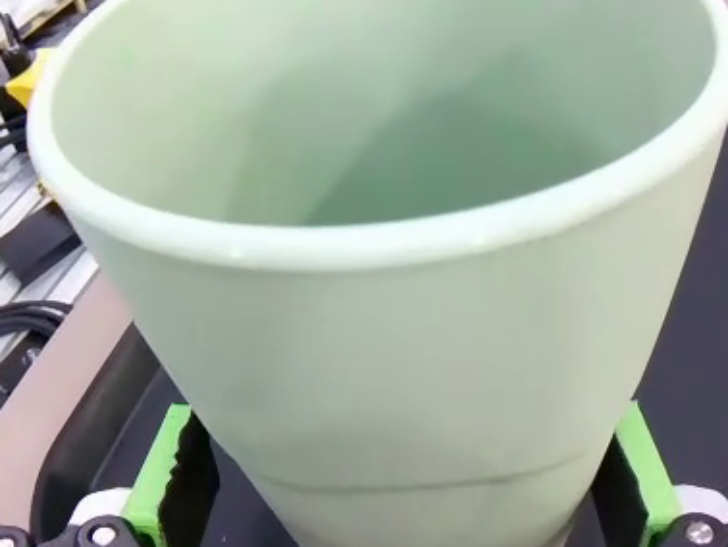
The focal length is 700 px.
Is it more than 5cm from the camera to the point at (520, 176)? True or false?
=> True.
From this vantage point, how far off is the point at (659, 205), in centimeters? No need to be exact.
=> 6cm or so.
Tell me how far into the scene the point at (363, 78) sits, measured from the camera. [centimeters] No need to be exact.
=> About 12cm.
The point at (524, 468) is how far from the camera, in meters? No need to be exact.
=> Its depth is about 0.09m.
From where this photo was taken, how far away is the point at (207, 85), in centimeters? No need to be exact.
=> Roughly 11cm from the viewpoint.
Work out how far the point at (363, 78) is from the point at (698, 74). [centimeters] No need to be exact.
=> ~6cm
